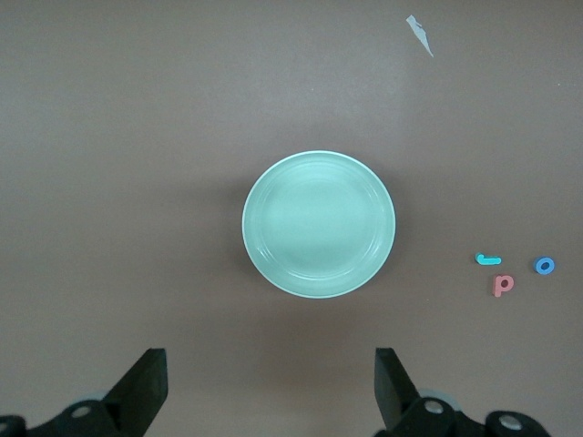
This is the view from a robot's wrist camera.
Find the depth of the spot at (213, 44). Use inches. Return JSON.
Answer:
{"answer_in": 16.9}
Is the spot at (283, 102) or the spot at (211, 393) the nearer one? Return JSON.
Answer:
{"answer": "spot at (283, 102)"}
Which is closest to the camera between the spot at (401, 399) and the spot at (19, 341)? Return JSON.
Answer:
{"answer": "spot at (401, 399)"}
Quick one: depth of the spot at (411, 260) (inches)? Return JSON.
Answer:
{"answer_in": 19.3}
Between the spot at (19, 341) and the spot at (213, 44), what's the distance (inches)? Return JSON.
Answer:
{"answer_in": 20.9}
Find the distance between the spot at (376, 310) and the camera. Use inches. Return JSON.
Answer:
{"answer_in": 20.1}
